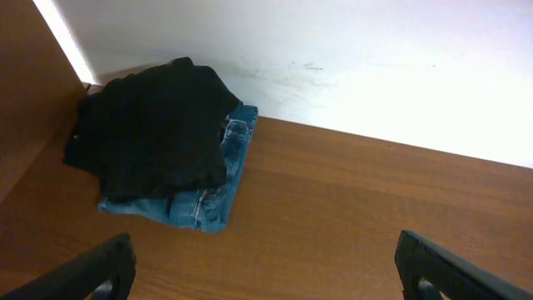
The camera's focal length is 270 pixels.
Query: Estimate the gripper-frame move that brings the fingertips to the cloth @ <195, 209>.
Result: Left by 12.3 cm; down by 22.0 cm; forward by 29.8 cm
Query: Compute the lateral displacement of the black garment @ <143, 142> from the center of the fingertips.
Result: Left by 20.1 cm
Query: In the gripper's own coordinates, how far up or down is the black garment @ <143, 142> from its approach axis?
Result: Down by 10.7 cm
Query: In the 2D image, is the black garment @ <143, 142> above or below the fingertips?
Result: Above
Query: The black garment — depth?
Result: 43.6 cm
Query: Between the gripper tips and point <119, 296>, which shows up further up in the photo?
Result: The gripper tips
